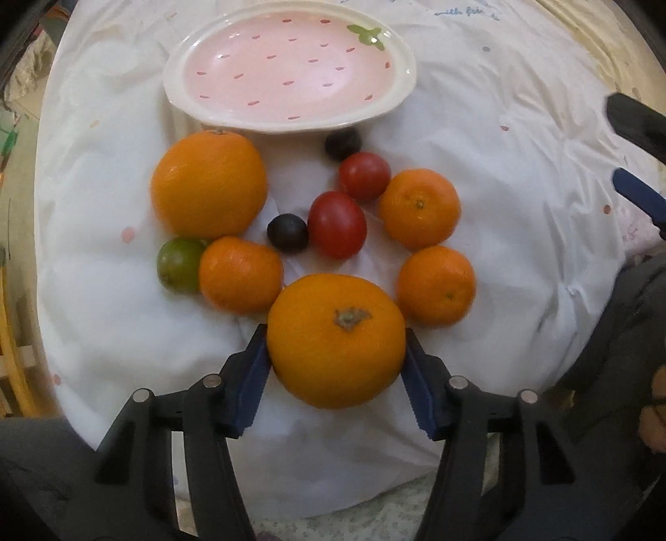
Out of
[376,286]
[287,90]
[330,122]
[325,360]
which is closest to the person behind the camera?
[325,360]

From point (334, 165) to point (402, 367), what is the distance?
0.121 metres

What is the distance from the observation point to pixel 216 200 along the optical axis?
0.335ft

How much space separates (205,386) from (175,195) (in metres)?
0.081

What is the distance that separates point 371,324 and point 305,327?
0.023 meters

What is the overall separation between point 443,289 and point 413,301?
1.5 cm

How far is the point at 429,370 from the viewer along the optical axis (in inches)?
3.19

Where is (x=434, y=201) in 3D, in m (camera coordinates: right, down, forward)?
(0.051, -0.034, 0.121)

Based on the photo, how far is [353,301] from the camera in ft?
0.309

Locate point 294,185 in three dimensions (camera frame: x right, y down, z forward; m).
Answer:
(-0.024, -0.049, 0.146)

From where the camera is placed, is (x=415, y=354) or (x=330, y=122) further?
(x=330, y=122)

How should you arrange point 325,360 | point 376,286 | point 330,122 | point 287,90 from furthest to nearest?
1. point 287,90
2. point 330,122
3. point 376,286
4. point 325,360

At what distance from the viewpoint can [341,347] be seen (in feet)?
0.272

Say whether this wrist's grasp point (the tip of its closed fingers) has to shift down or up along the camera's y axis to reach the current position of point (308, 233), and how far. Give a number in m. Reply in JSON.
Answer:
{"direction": "up", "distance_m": 0.053}

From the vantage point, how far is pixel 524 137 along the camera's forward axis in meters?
0.168

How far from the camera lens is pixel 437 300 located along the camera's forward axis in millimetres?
111

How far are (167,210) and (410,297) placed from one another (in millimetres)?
122

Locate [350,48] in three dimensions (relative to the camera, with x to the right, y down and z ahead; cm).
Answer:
(1.4, -20.0, 17.1)

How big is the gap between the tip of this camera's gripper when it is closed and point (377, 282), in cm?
3.7

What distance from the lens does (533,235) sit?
138 millimetres

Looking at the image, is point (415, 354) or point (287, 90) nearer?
point (415, 354)

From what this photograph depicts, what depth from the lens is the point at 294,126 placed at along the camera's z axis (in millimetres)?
125

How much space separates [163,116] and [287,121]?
0.313 feet

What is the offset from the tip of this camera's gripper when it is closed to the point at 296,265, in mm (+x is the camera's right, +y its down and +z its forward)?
(-20, -36, 7)

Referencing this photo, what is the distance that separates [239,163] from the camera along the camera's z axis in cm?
10.6

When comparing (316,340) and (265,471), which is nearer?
(316,340)

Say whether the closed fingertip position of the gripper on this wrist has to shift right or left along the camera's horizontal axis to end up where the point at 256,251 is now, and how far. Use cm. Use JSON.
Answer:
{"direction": "left", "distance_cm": 3.5}
